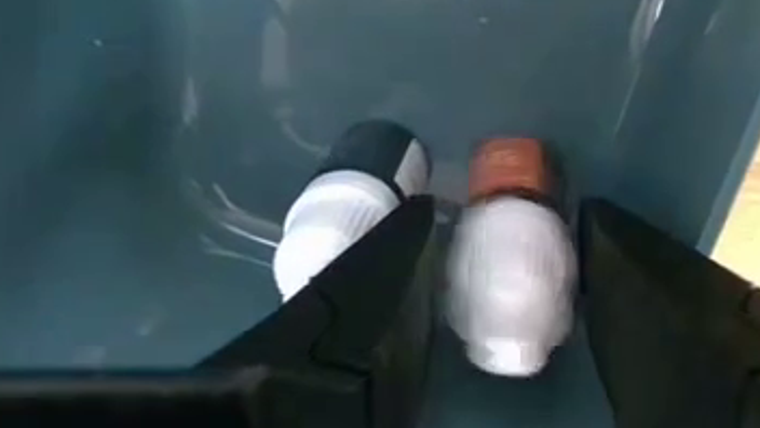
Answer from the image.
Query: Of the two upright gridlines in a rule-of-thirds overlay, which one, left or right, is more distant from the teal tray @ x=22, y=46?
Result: right
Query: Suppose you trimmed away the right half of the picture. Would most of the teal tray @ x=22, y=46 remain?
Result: yes
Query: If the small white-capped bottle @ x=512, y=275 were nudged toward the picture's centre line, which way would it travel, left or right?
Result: left
